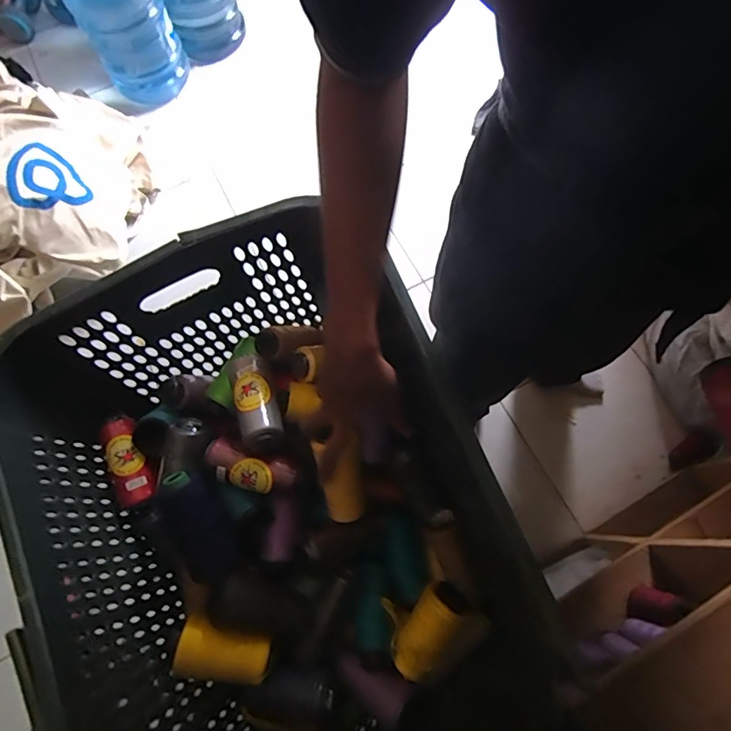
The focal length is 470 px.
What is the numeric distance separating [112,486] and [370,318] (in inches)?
14.81

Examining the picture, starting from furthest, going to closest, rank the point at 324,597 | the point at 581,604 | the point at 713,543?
the point at 581,604 > the point at 713,543 > the point at 324,597

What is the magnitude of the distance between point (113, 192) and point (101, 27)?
483 millimetres

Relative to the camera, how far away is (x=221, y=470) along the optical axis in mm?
519

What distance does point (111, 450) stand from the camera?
55.0cm

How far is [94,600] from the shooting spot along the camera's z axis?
463 mm

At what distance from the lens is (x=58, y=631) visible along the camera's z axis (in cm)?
40.6

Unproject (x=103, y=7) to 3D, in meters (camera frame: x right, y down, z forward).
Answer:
(-0.748, -1.022, 1.355)

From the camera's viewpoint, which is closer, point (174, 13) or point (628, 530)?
point (628, 530)

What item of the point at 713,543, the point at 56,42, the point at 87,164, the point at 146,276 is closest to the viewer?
the point at 146,276

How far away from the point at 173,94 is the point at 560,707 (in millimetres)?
1892

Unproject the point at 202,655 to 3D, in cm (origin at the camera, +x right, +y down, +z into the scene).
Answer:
(-16.8, 29.8, 48.8)

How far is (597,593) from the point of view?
78.1 cm

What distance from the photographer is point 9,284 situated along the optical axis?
116.3cm

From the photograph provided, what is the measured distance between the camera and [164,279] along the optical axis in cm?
49.3

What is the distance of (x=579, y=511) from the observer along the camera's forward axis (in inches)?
46.01

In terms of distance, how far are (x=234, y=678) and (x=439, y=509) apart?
28.1 centimetres

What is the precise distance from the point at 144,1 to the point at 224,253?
1.360 metres

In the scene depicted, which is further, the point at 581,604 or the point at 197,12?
the point at 197,12

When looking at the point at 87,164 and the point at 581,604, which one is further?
the point at 87,164

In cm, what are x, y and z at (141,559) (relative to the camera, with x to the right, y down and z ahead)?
(-26.3, 22.8, 55.8)

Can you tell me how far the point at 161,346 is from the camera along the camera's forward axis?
1.890 feet

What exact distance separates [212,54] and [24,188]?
34.34 inches
